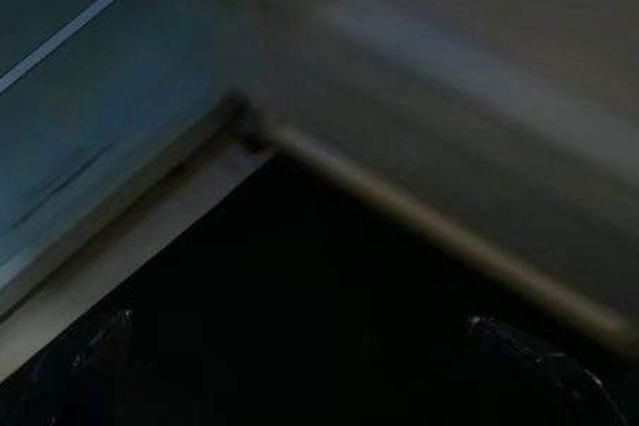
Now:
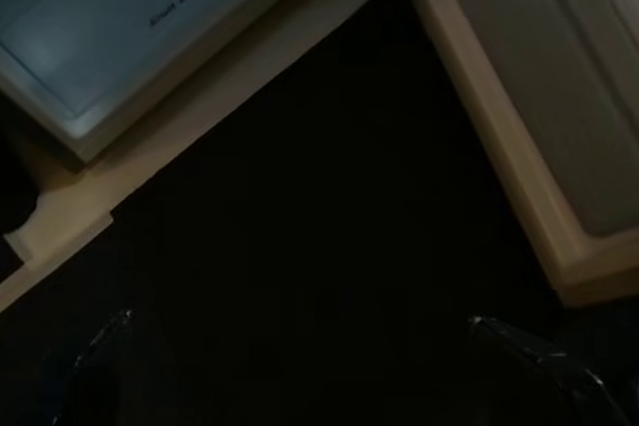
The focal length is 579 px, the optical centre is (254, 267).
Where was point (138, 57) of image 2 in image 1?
[4, 255]
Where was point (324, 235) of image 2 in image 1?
[189, 420]
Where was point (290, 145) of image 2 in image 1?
[159, 328]
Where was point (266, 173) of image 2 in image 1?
[135, 357]
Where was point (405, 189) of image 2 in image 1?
[269, 373]
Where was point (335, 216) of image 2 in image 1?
[200, 401]
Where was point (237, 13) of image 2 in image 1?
[106, 205]
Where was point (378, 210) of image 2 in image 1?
[242, 395]
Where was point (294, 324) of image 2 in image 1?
out of view
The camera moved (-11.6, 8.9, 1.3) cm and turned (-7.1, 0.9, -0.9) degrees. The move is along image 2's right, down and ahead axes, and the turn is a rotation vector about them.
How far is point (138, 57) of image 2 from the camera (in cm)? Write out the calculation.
In image 1: (4, 255)
Lens distortion: small
Without the rotation = (4, 255) rotated by (7.1, -0.9, 0.9) degrees = (-9, 178)
Parallax in x = -9 - 138 = -147 px
Pixels from centre = -9 - 254 = -263 px
Depth = (focal length · move right - pixels from centre · move ahead) / parallax = (579 · (-11.6) - (-263) · 1.3) / (-147) = (-6716.4 - (-341.9)) / (-147) = -6374.5 / (-147) = 43.4 cm
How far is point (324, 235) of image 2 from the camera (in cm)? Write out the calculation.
In image 1: (189, 420)
Lens distortion: small
Without the rotation = (189, 420) rotated by (7.1, -0.9, 0.9) degrees = (180, 344)
Parallax in x = 180 - 324 = -144 px
Pixels from centre = 180 - 254 = -74 px
Depth = (focal length · move right - pixels from centre · move ahead) / parallax = (579 · (-11.6) - (-74) · 1.3) / (-144) = (-6716.4 - (-96.2)) / (-144) = -6620.2 / (-144) = 46.0 cm
